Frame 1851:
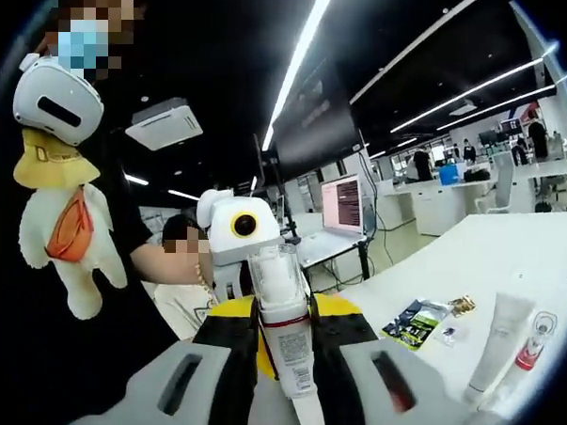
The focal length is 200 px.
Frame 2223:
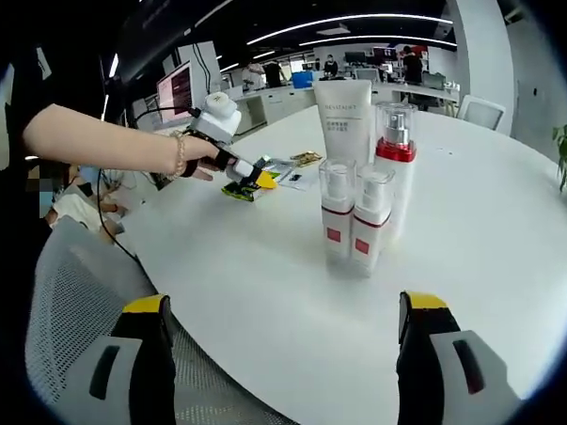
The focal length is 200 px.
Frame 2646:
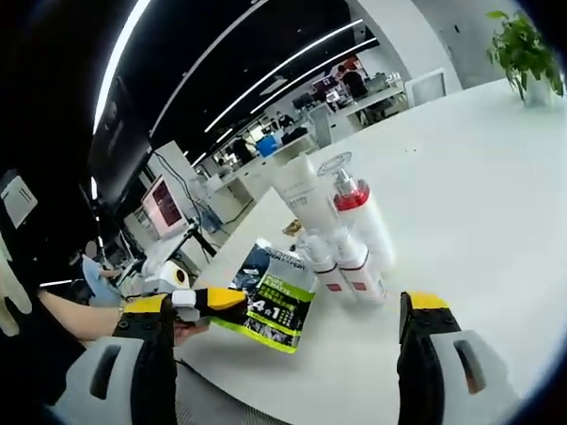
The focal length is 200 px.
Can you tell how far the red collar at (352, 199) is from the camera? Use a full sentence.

The red collar at (352, 199) has a depth from the camera of 0.20 meters.

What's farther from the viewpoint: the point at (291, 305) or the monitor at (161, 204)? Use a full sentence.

Between the point at (291, 305) and the monitor at (161, 204), the one lying at greater depth is the monitor at (161, 204).

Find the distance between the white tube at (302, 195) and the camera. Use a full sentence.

The white tube at (302, 195) is at a depth of 0.23 meters.

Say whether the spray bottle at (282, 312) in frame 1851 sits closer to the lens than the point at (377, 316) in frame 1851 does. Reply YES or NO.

YES.

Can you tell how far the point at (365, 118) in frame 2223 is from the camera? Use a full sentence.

The point at (365, 118) in frame 2223 lies at roughly 0.16 meters from the camera.

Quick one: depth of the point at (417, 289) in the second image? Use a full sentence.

The point at (417, 289) in the second image sits 0.17 meters from the camera.

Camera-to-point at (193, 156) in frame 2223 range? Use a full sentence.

From where the picture was taken, the point at (193, 156) in frame 2223 is about 0.27 meters away.

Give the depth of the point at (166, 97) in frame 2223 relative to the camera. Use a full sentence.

The z-distance from the camera to the point at (166, 97) in frame 2223 is 0.65 meters.

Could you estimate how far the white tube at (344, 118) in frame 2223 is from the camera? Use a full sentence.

As far as I can tell, the white tube at (344, 118) in frame 2223 is 0.17 meters from the camera.

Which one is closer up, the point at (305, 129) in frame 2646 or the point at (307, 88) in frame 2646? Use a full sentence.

For the point at (305, 129) in frame 2646 versus the point at (307, 88) in frame 2646, closer to the camera is the point at (305, 129) in frame 2646.

